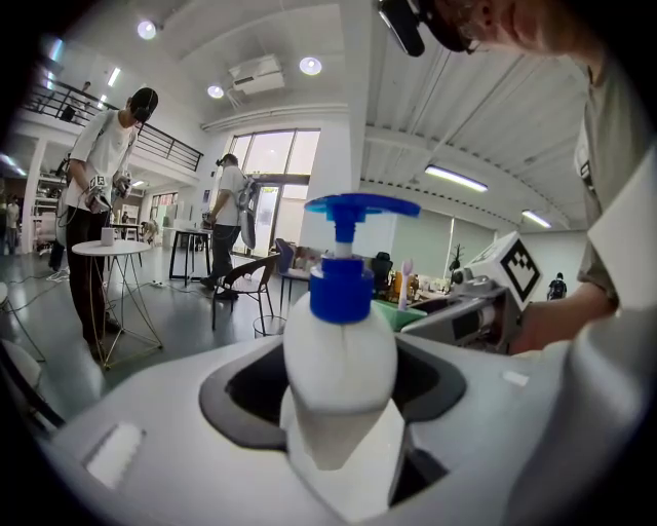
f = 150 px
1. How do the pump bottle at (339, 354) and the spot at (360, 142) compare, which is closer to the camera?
Looks like the pump bottle at (339, 354).
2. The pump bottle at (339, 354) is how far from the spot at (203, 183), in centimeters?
Straight line: 649.9 cm.
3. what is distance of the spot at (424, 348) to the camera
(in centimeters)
Looks like 6.8 cm.
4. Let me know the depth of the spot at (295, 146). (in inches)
Approximately 159.8 in.
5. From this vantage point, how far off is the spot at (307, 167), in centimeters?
About 406.5 cm.
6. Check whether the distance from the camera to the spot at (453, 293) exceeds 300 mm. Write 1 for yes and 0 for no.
0
